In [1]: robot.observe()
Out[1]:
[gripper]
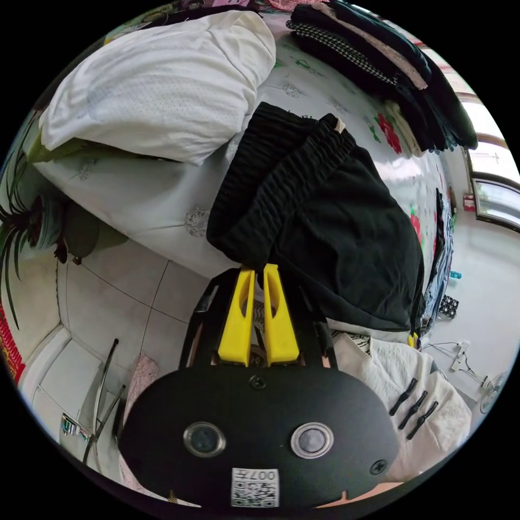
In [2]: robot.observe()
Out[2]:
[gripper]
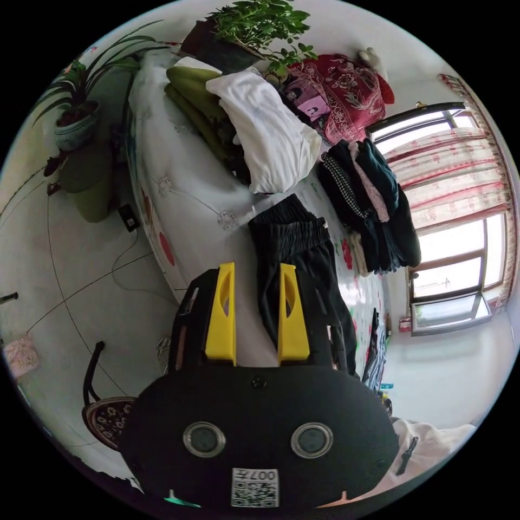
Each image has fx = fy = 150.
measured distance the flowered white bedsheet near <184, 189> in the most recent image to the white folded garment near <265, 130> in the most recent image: 17 cm
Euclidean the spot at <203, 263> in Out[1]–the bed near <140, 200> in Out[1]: 13 cm
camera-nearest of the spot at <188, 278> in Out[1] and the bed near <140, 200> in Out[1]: The bed near <140, 200> in Out[1]
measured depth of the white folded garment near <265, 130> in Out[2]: 19 cm
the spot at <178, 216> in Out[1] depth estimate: 18 cm
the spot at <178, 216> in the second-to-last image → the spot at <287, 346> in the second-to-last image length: 20 cm
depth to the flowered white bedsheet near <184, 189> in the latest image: 22 cm
